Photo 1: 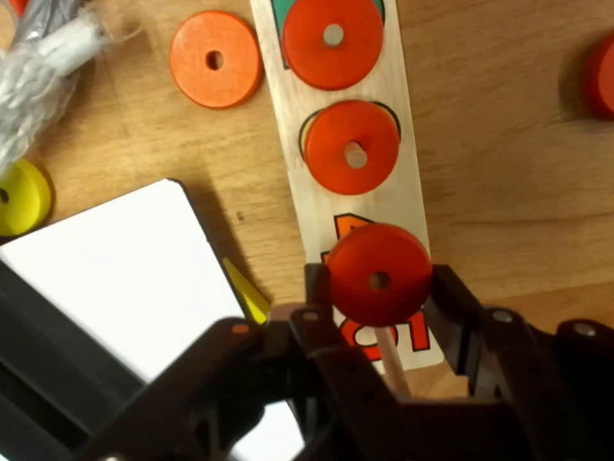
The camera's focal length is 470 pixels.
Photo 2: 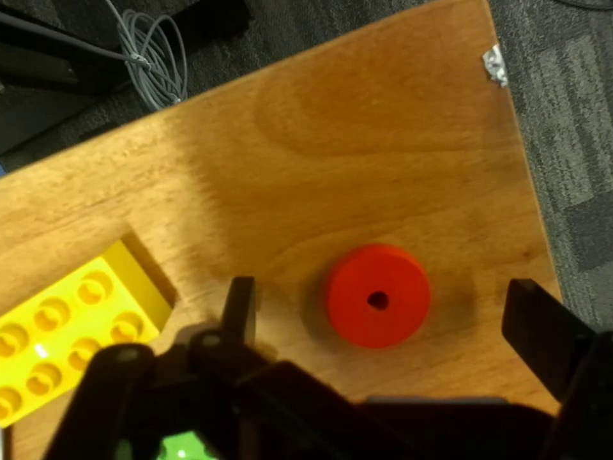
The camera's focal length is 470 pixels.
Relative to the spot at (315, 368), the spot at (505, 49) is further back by 83.6 centimeters.
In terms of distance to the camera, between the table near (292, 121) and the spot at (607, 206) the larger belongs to the spot at (607, 206).
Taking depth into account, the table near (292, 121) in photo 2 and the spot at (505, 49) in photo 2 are 102.2 centimeters apart.
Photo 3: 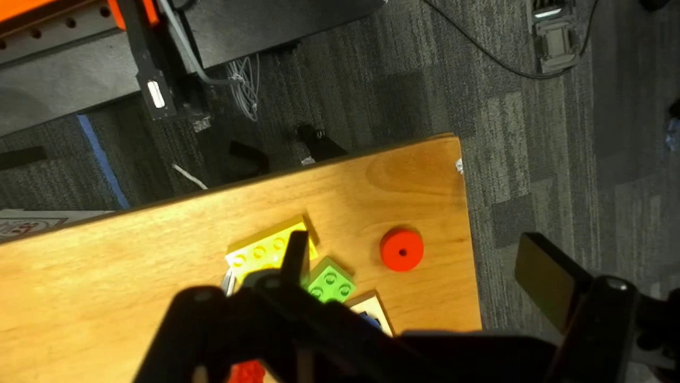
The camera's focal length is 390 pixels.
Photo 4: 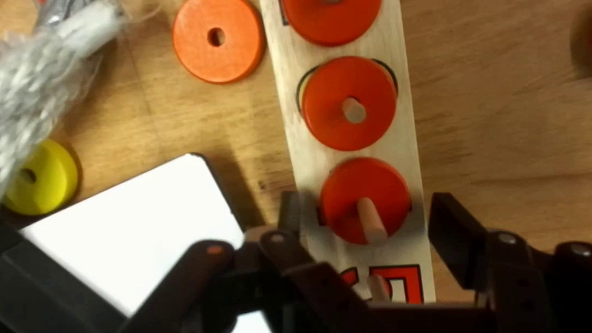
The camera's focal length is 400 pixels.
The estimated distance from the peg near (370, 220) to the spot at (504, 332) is 6.8 centimeters.
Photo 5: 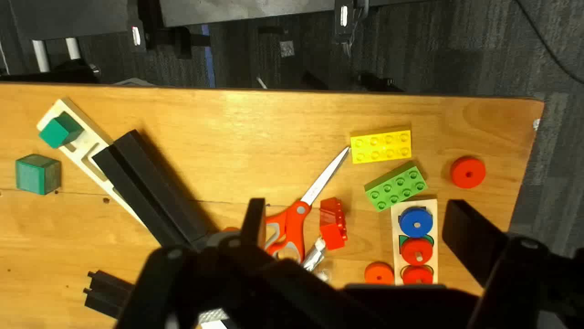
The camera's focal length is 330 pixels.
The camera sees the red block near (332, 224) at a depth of 36.6 centimeters.
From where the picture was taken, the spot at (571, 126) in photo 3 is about 129.9 centimeters away.
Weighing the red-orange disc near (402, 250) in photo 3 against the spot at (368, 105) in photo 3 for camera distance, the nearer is the red-orange disc near (402, 250) in photo 3.
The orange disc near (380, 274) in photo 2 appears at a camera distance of 15.6 centimeters.
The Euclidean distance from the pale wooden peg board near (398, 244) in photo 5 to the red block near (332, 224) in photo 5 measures 11.0 centimeters.
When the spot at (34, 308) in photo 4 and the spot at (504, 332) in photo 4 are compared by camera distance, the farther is the spot at (34, 308) in photo 4.
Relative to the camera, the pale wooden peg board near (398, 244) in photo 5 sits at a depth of 42.0 centimeters.
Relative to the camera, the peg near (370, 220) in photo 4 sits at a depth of 14.2 centimeters.
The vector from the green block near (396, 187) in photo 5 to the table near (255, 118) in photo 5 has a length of 18.3 centimeters.
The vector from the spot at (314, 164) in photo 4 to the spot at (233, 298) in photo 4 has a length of 6.0 centimeters.
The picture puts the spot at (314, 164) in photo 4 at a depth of 15.2 centimeters.
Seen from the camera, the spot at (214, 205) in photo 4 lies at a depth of 16.1 centimeters.
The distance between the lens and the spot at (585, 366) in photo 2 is 10.0 centimeters.
